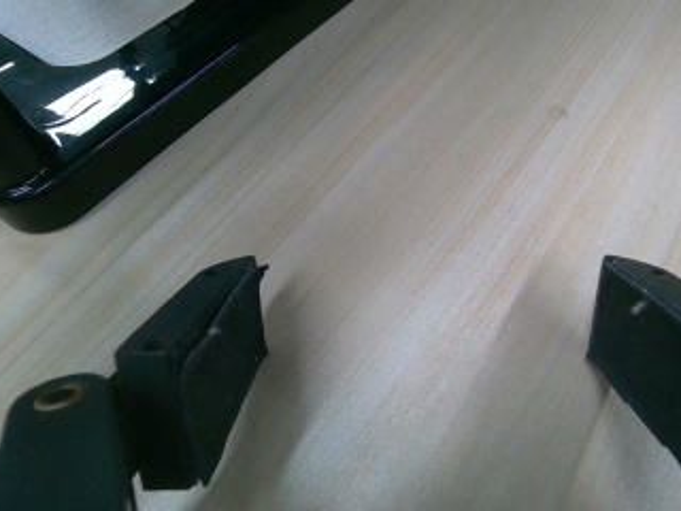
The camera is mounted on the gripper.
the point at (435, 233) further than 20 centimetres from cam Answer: Nope.
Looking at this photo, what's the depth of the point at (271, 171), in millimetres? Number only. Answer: 131
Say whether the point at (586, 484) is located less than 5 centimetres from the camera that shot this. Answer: Nope.
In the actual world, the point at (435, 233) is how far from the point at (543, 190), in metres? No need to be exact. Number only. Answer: 0.03
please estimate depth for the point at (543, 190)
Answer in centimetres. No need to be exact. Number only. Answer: 12
